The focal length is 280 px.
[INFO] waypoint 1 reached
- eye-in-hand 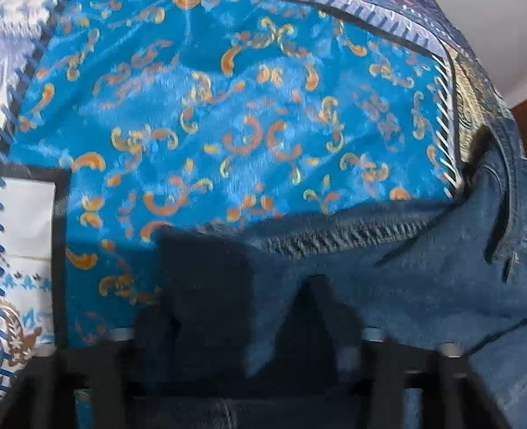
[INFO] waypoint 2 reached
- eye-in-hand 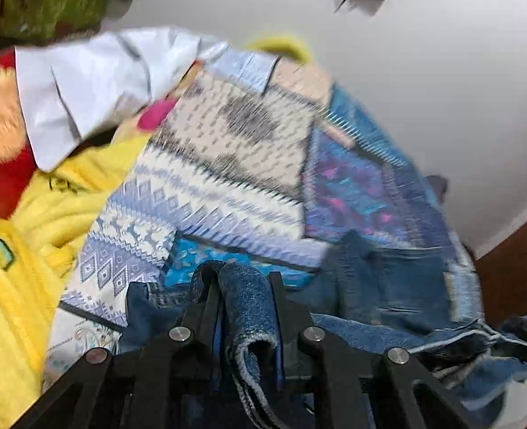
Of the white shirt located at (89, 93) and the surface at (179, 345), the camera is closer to the surface at (179, 345).
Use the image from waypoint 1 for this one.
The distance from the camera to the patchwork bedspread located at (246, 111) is 5.1 inches.
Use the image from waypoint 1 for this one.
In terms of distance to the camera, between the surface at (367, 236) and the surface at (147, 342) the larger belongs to the surface at (367, 236).
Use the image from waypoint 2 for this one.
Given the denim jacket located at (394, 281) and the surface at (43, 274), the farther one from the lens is the denim jacket located at (394, 281).
